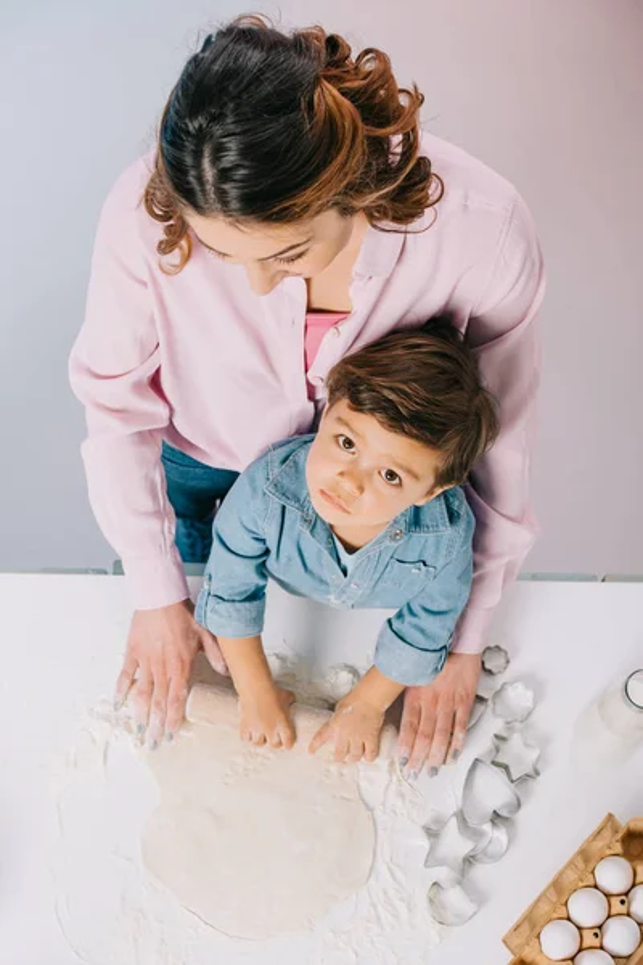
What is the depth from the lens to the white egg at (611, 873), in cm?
86.3
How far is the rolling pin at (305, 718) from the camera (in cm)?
99.8
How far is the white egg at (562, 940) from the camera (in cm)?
84.3
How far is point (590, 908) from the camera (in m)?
0.852
